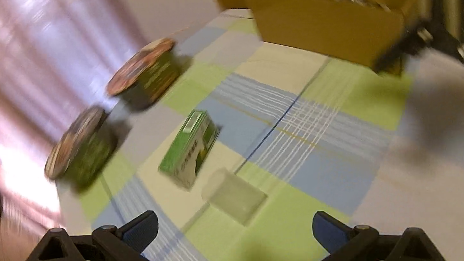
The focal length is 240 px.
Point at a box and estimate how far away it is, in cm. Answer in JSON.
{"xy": [186, 154], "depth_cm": 34.5}
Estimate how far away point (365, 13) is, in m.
0.285
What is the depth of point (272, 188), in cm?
31.8
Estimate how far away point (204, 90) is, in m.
0.496
